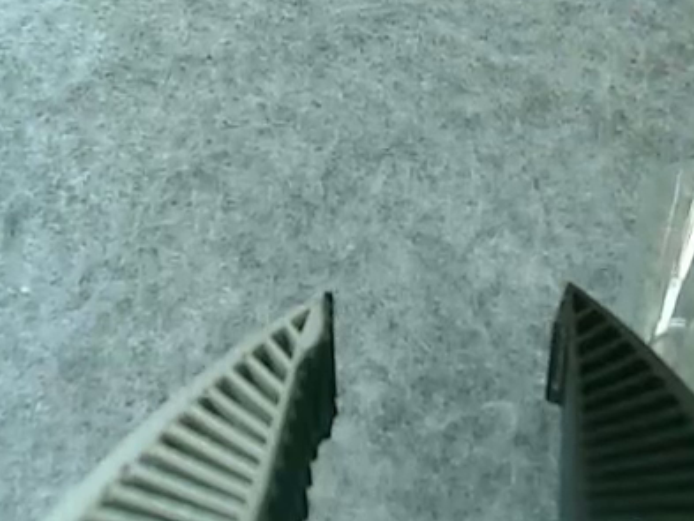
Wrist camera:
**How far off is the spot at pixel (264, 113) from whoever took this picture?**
199 mm

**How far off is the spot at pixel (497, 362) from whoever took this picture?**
179 mm

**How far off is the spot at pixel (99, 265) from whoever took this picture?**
192 mm

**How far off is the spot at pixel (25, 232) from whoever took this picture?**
194 mm

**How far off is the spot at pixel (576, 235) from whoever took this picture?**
183 mm

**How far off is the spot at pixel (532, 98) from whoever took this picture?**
196 mm

